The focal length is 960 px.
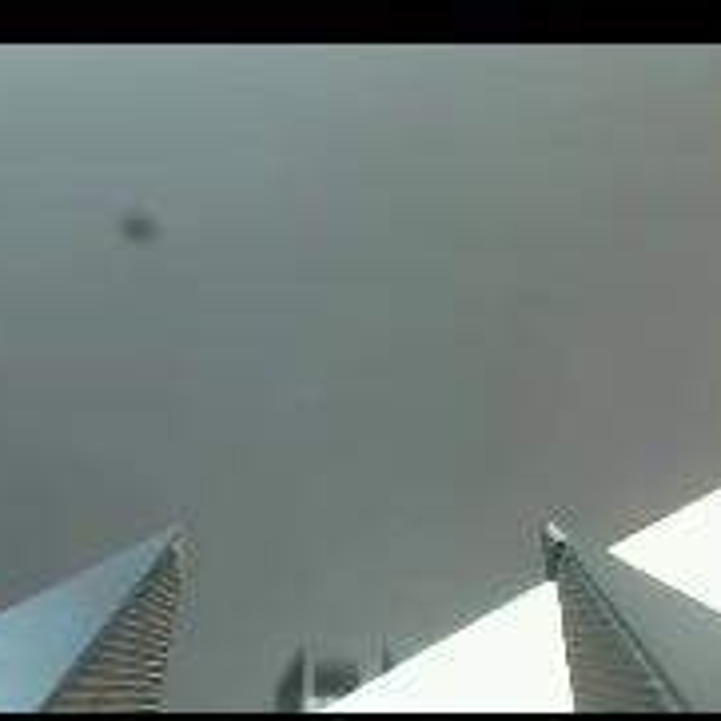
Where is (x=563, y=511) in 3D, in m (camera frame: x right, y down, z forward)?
(0.101, 0.076, 0.476)

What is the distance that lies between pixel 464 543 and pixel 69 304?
242mm

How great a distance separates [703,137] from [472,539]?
26.8 cm

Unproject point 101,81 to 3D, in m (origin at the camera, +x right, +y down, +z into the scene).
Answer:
(-0.153, -0.165, 0.572)

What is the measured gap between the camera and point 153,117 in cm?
56.0

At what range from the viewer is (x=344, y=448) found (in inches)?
19.03

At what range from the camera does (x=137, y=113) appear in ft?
1.842

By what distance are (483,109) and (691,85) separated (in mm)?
121

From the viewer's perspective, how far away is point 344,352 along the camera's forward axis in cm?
50.3

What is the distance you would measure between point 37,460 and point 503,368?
0.245 m

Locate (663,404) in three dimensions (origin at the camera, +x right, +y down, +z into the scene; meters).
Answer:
(0.157, 0.023, 0.495)

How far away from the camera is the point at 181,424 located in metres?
0.488

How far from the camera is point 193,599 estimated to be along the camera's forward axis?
0.458 metres

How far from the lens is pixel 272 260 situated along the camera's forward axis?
0.525 metres

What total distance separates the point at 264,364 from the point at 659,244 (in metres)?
0.225

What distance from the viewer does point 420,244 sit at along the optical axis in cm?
52.8

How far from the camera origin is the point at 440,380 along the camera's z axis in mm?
506

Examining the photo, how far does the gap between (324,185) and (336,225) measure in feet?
0.085
